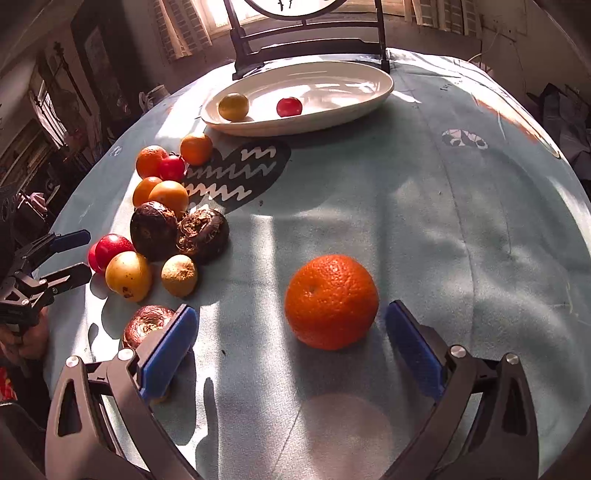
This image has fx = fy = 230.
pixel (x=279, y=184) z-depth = 0.184 m.
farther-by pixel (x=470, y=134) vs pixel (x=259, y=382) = 0.058 m.
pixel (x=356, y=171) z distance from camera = 0.172 m.
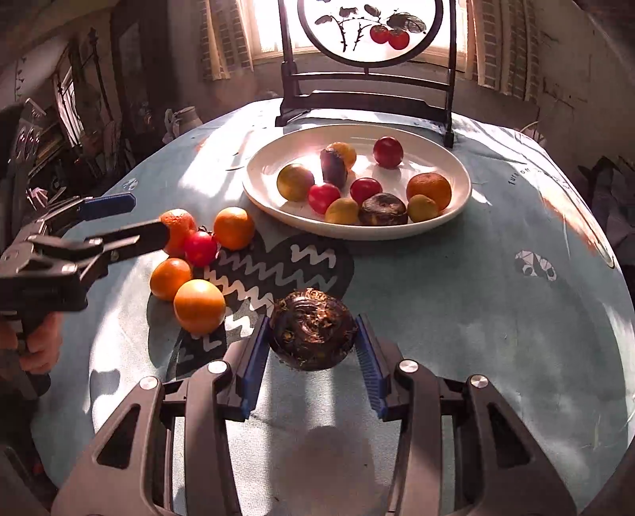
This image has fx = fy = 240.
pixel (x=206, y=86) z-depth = 1.098 m.
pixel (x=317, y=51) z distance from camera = 0.816 m.
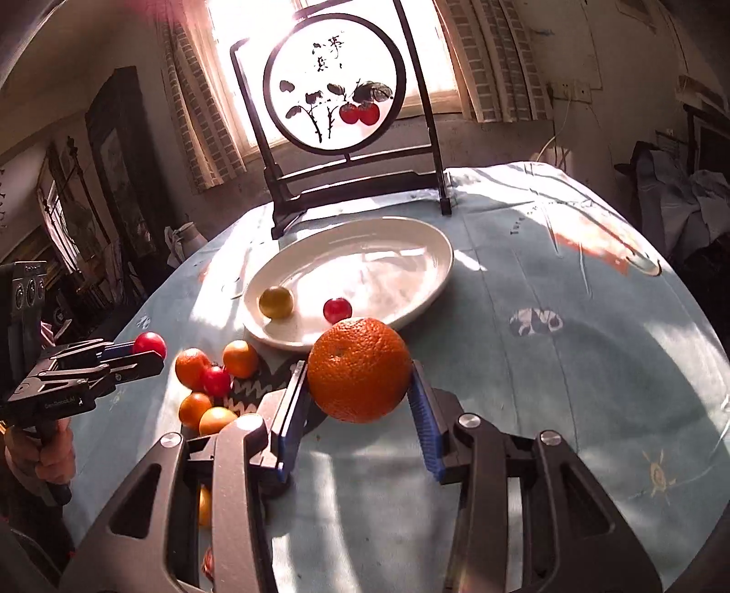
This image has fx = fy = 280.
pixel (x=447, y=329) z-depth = 0.247 m.
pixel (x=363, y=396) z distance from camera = 0.100 m.
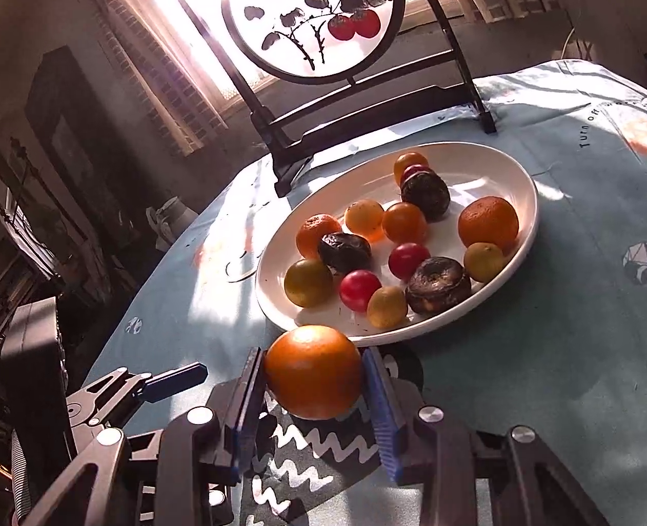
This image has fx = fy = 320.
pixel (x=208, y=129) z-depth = 1.148 m.
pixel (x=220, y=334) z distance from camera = 0.312 m.
